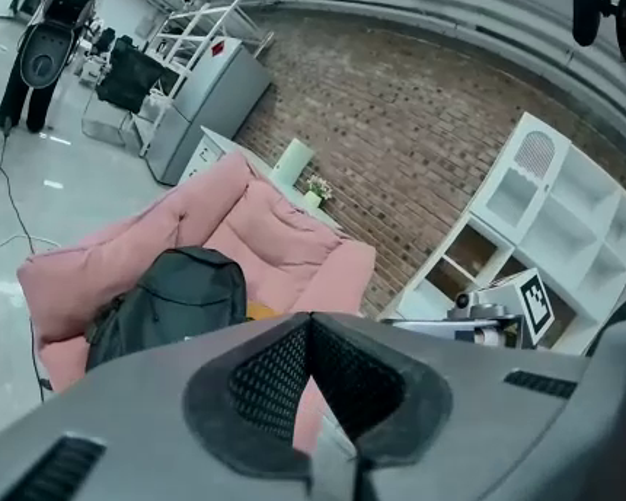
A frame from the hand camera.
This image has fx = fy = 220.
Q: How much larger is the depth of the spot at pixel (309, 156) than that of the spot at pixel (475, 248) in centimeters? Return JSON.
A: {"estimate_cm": 40.9}
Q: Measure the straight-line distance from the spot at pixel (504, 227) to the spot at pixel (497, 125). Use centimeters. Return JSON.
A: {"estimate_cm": 78.0}
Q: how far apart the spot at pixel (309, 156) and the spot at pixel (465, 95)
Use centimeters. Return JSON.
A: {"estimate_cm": 124.2}
